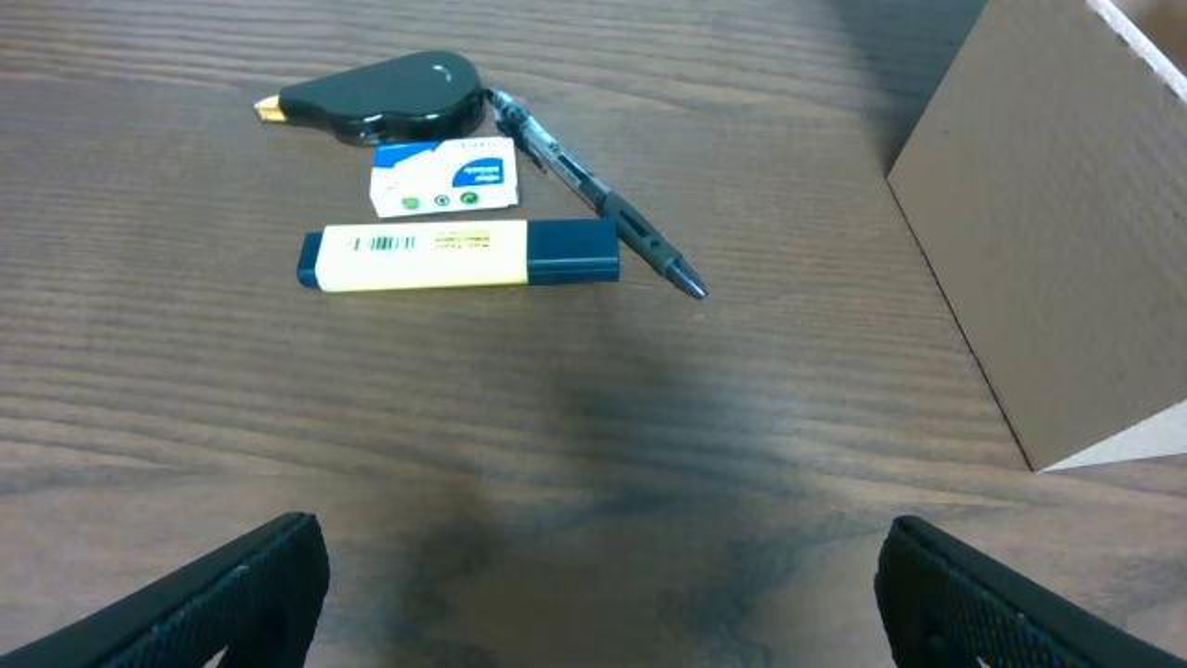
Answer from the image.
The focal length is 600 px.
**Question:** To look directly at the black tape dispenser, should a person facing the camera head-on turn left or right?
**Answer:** right

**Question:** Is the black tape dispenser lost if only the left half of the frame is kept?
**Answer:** no

